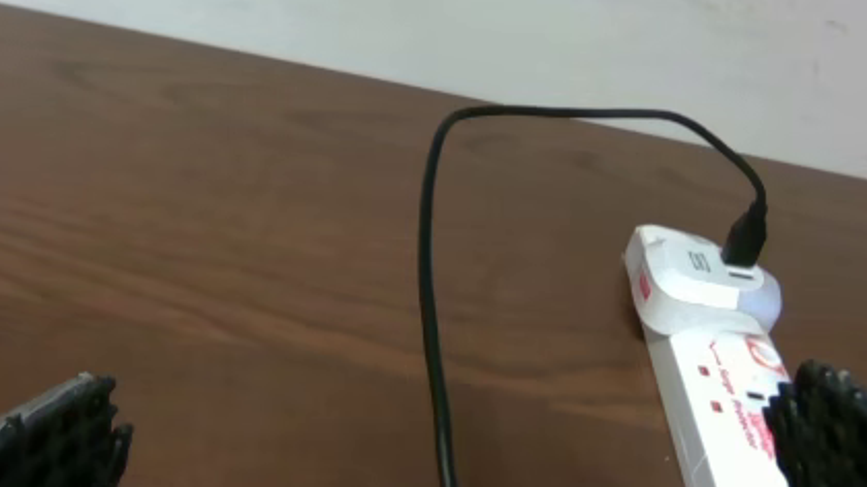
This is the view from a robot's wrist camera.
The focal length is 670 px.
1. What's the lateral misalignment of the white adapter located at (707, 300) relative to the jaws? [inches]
5 in to the right
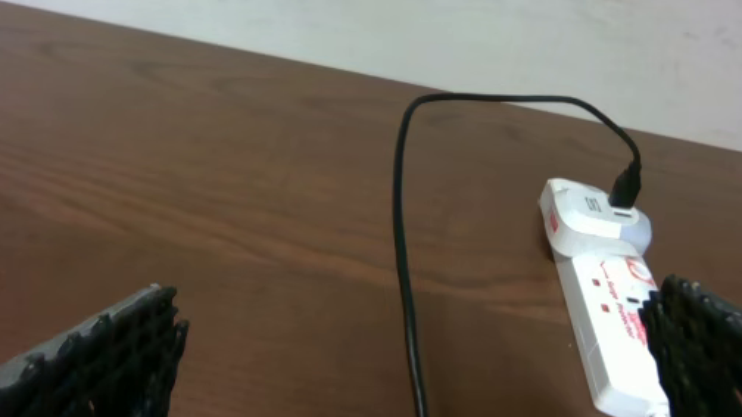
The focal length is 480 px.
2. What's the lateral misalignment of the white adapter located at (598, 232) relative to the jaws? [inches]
5 in to the right
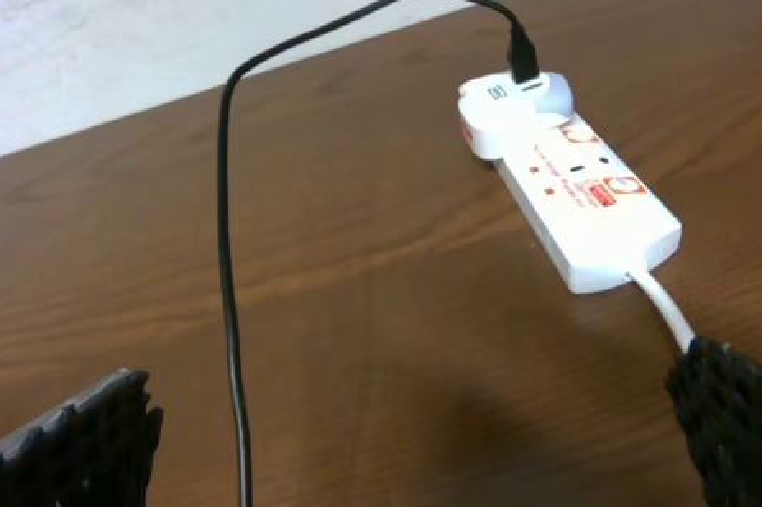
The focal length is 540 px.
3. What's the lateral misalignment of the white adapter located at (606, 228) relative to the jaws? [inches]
4 in to the right
